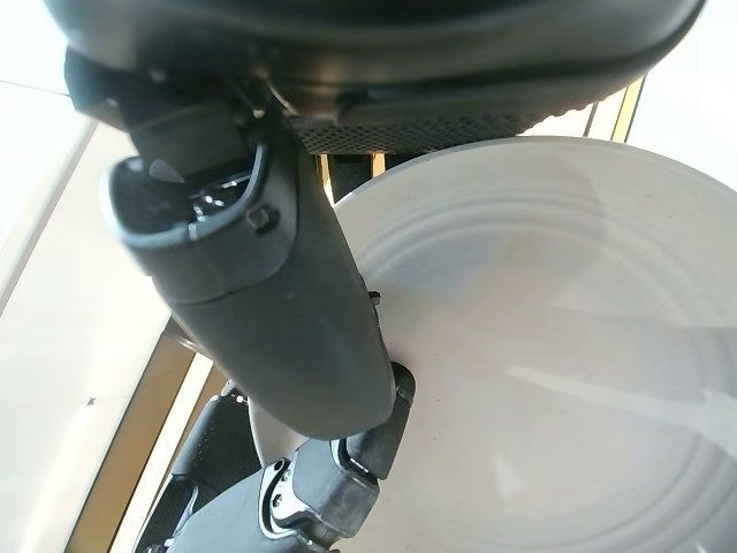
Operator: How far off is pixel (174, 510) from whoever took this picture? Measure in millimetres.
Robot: 152 millimeters
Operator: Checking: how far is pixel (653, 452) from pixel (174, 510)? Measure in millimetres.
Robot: 197 millimeters
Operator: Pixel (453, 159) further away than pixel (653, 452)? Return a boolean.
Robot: false
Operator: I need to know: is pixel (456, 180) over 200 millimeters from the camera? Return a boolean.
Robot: false
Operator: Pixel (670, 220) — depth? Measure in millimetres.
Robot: 108 millimeters
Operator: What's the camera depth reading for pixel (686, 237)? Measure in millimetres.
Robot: 110 millimeters
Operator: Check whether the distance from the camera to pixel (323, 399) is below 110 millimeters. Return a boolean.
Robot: true
